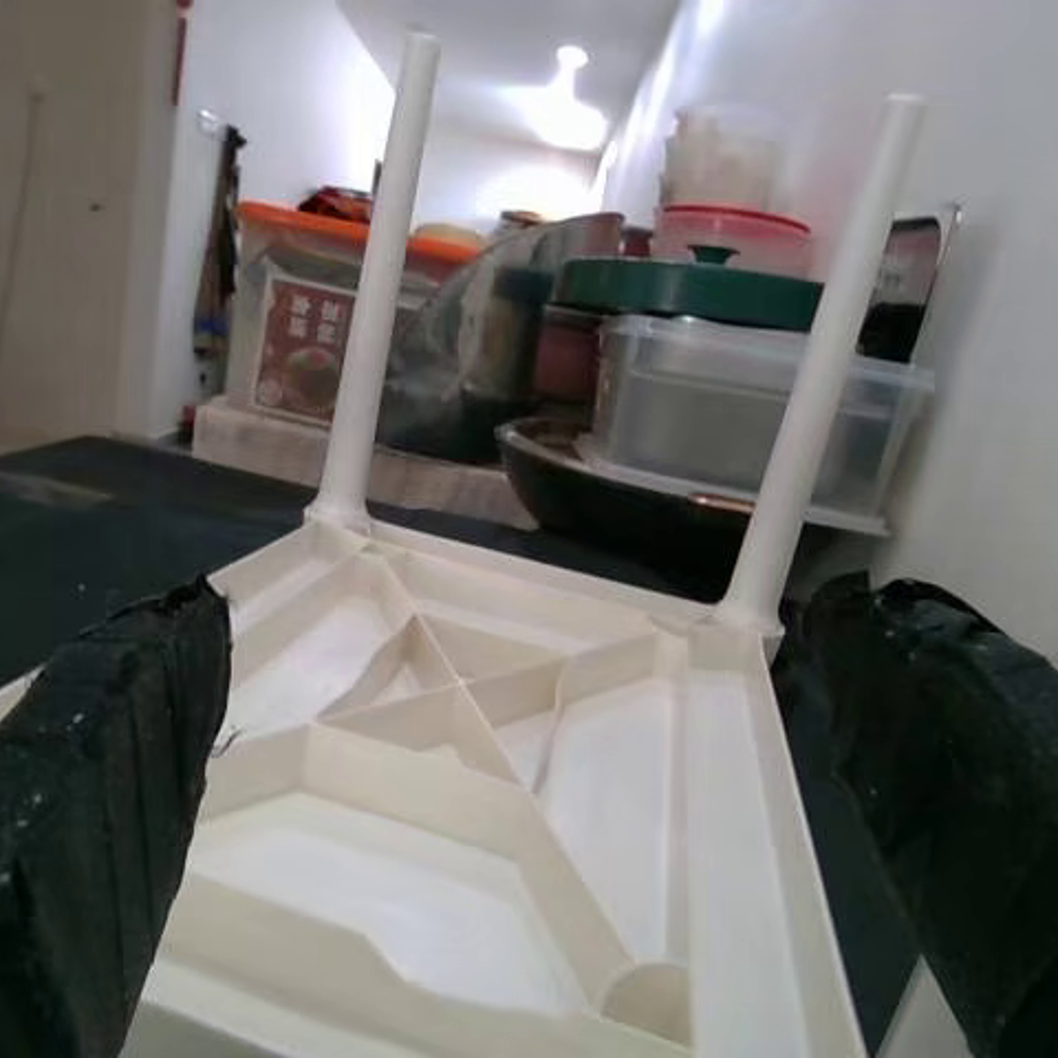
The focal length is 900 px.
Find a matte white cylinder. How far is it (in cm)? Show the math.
Position in the image: (790, 474)
Endpoints: (746, 624), (893, 96)
Span in pixels = √((893 − 746)² + (624 − 96)²) = 548 px
True span ≈ 36.4 cm
Depth = focal length × true span / span in pixels = 900 × 36.4 / 548 = 59.8 cm
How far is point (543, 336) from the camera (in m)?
1.22
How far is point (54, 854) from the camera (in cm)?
6.4
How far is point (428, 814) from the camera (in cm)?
37.0
